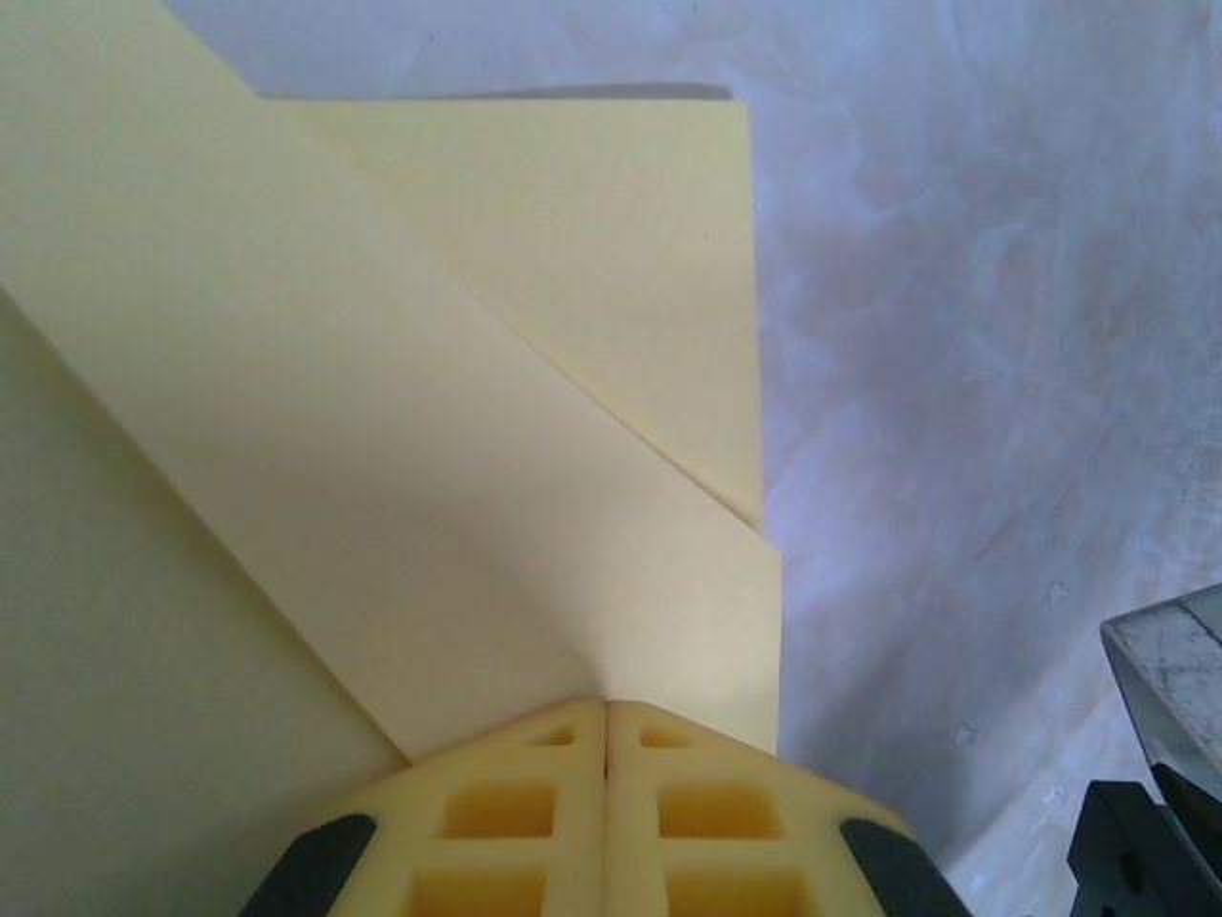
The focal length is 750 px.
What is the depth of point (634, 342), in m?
0.09
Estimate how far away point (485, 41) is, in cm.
7.1
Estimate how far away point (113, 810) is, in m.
0.06
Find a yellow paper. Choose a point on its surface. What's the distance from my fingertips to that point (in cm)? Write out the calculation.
Where the fingertips would meet: pixel (604, 739), depth ≈ 9.4 cm
Yellow paper: pixel (485, 554), depth ≈ 8.0 cm
Ahead = object depth − fingertip depth = 8.0 − 9.4 = -1.4 cm
Right of the fingertips ≈ -1.3 cm
Down from the fingertips ≈ -2.5 cm
Straight-line distance = √(ahead² + right² + down²) = √((-1.4)² + (-1.3)² + (-2.5)²) = 3.1 cm
